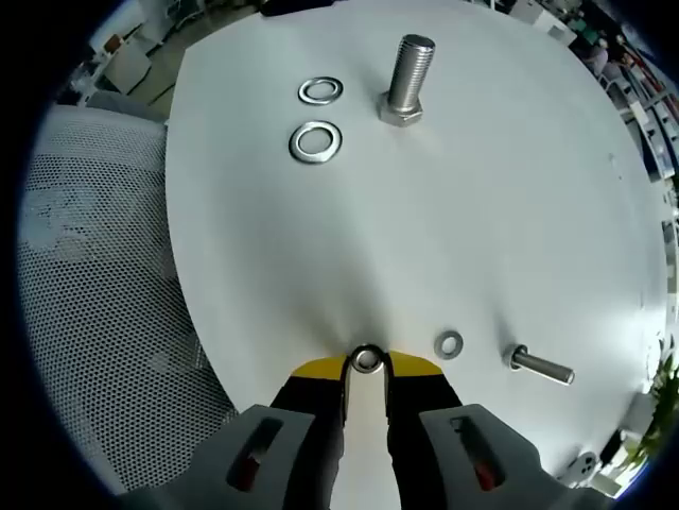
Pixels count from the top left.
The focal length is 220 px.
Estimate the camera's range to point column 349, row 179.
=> Around 5.2 in.
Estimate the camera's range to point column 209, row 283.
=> Around 4.9 in.
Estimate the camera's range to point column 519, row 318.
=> Around 5.0 in.
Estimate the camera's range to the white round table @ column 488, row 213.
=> Around 5.2 in.
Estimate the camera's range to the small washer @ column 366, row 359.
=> Around 4.7 in.
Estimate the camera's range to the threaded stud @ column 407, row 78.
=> Around 3.8 in.
